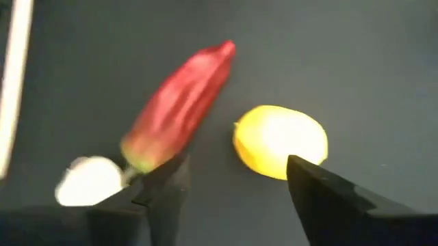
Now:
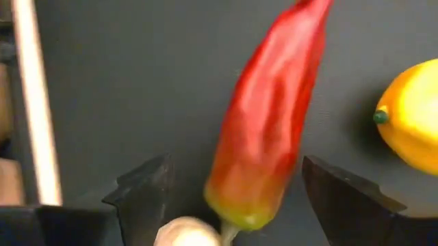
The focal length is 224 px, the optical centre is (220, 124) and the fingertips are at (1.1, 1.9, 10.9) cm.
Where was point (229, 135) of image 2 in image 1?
[147, 111]
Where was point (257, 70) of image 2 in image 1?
[175, 79]
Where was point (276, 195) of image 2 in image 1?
[164, 157]
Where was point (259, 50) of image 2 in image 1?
[179, 68]
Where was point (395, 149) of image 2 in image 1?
[237, 151]
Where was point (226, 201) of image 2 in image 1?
[132, 151]
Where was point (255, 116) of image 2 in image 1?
[165, 105]
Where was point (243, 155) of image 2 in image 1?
[151, 125]
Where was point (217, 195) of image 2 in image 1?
[128, 146]
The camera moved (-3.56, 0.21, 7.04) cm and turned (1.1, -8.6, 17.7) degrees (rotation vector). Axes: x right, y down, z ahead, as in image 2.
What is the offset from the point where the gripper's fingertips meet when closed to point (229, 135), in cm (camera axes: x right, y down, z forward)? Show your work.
Match in image 1: (147, 111)
Lens distortion: small
With the camera's turn undone = (147, 111) rotated by (-1.1, 8.6, -17.7) degrees = (182, 133)
Shift in x = 182 - 229 = -47 px
Pixels from centre = 182 - 220 = -38 px
Depth = (focal length · move right - pixels from centre · move ahead) / shift = (224 · (-3.56) - (-38) · 7.04) / (-47) = (-797.44 - (-267.52)) / (-47) = -529.92 / (-47) = 11.3 cm
Right of the camera = (x - centre x) · depth / focal length = (229 - 220) · 11.3 / 224 = 0.5 cm
Down from the camera = (y - centre y) · depth / focal length = (135 - 124) · 11.3 / 224 = 0.6 cm
Offset = (right, down, depth) - fingertips = (0.5, 0.6, 11.3) - (1.1, 1.9, 10.9) = (-0.6, -1.3, 0.4) cm
Between the fingers? maybe
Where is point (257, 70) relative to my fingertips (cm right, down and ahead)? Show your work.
Match in image 1: (175, 79)
Lens distortion: small
With the camera's turn undone = (175, 79) rotated by (-1.1, 8.6, -17.7) degrees = (198, 95)
Shift in x = 198 - 257 = -59 px
Pixels from centre = 198 - 220 = -22 px
Depth = (focal length · move right - pixels from centre · move ahead) / shift = (224 · (-3.56) - (-22) · 7.04) / (-59) = (-797.44 - (-154.88)) / (-59) = -642.56 / (-59) = 10.9 cm
Right of the camera = (x - centre x) · depth / focal length = (257 - 220) · 10.9 / 224 = 1.8 cm
Down from the camera = (y - centre y) · depth / focal length = (70 - 124) · 10.9 / 224 = -2.6 cm
Offset = (right, down, depth) - fingertips = (1.8, -2.6, 10.9) - (1.1, 1.9, 10.9) = (0.7, -4.5, 0.0) cm
Between the fingers? no
